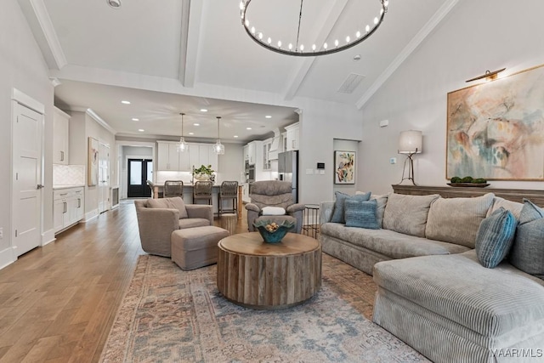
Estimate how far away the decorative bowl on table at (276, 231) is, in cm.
245.9
